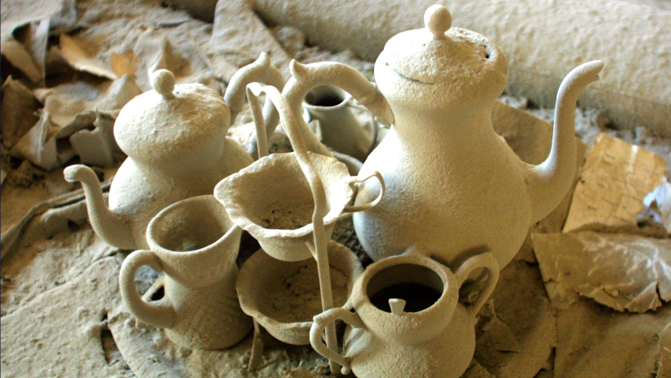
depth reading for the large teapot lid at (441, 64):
74.4 cm
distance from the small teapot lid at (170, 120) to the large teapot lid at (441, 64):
25.5 cm
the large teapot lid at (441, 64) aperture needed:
10.8 cm
